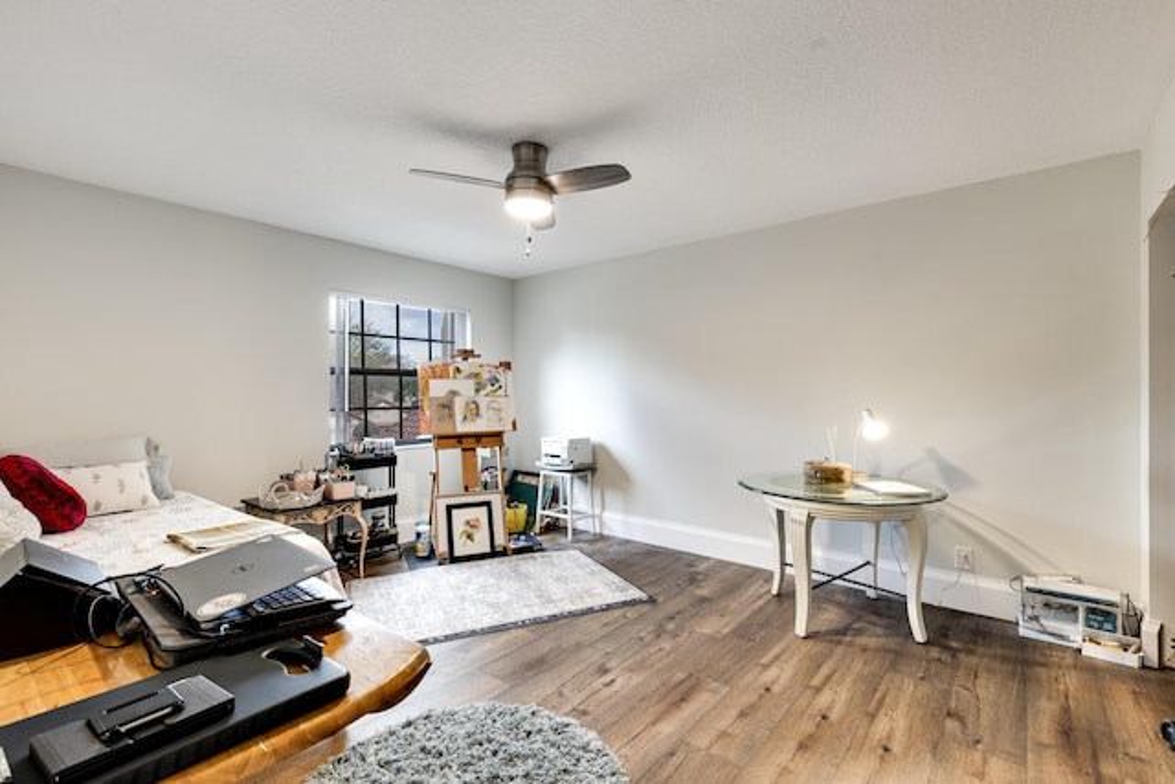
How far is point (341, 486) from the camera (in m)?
3.71
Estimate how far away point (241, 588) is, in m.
1.06
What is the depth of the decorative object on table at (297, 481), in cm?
371.7
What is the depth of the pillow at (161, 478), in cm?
315.6
